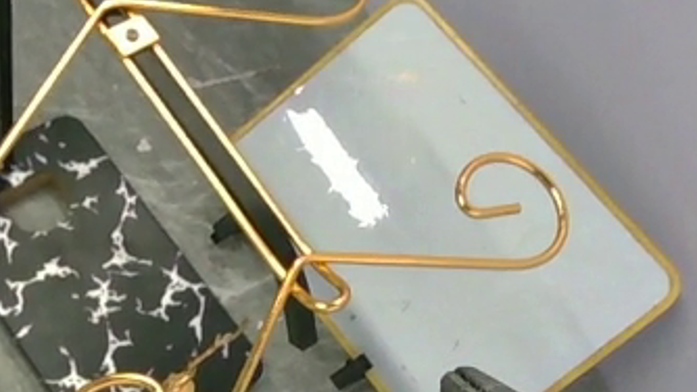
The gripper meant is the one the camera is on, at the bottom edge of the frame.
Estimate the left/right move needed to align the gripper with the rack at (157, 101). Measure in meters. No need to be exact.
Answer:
Around 0.03 meters left.
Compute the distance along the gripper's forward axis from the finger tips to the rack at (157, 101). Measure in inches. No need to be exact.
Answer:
It's 8 inches.
